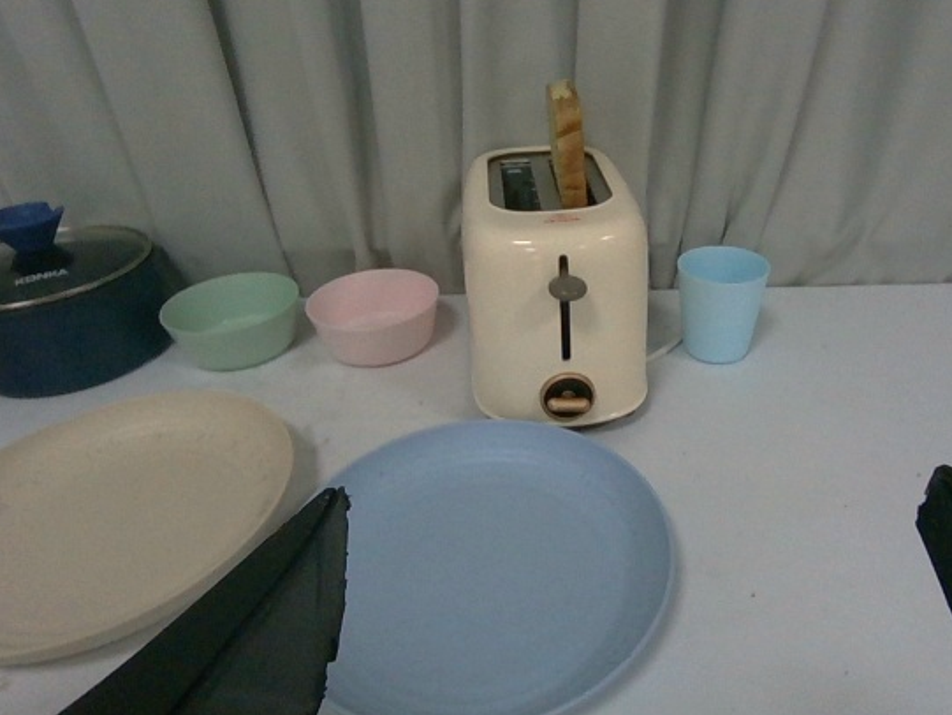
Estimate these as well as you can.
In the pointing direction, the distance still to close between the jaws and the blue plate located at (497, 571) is 22 cm.
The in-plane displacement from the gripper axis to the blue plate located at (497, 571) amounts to 4 cm left and 26 cm down.
